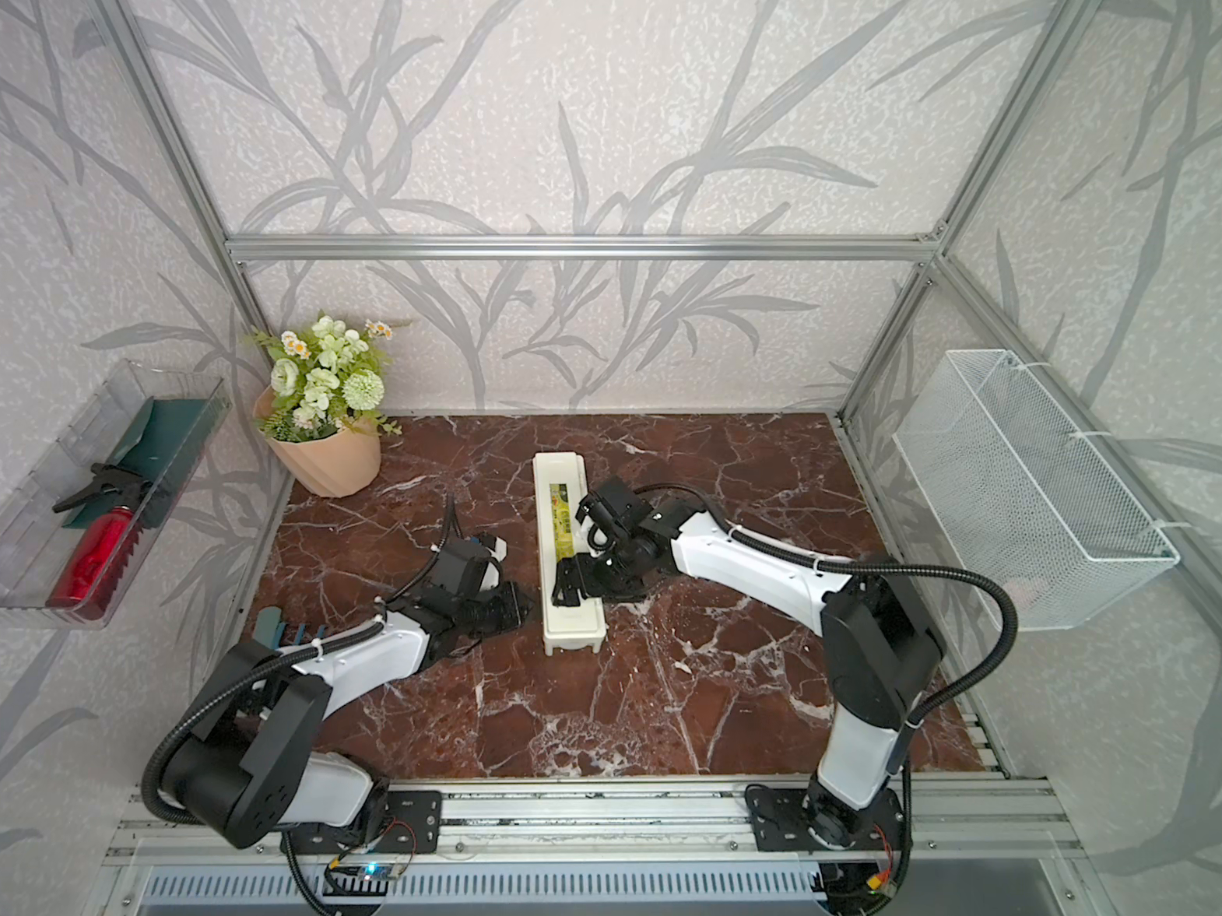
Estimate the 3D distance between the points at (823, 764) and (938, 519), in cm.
40.0
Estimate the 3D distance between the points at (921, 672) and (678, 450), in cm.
71.1
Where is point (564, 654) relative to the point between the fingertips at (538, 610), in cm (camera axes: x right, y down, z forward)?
4.1, 7.4, 1.6
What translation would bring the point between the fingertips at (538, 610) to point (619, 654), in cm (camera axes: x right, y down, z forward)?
12.7, 7.3, 1.3
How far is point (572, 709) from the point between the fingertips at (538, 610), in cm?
15.1
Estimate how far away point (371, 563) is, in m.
1.006
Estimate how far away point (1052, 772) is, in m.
0.773
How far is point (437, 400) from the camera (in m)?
1.253
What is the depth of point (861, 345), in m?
1.150
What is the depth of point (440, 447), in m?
1.178
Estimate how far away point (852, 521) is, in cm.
106.6
